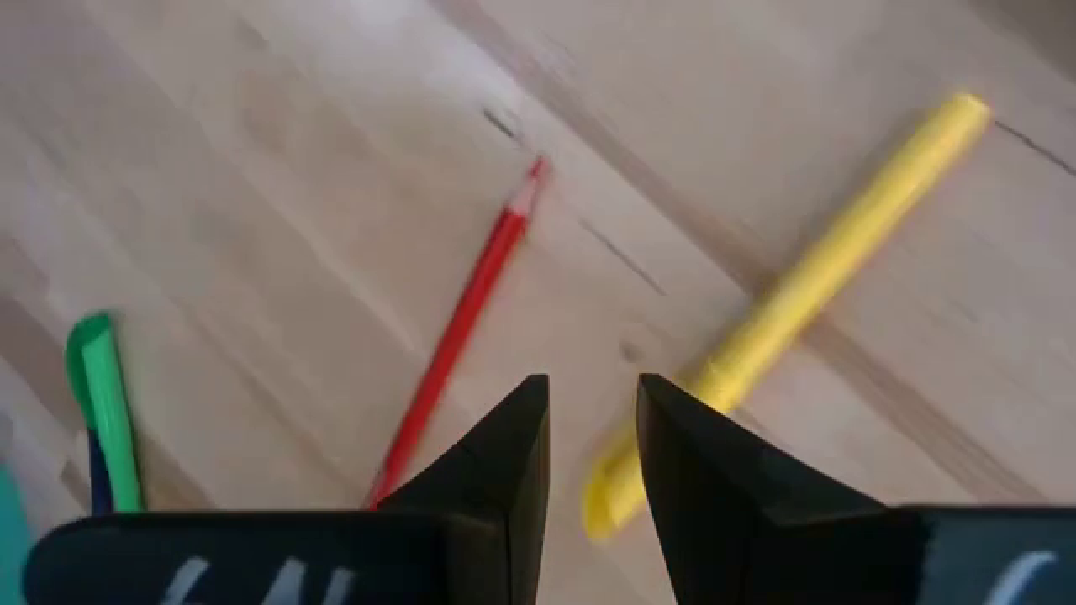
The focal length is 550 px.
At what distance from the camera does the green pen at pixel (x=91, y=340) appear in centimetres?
23.2 cm.
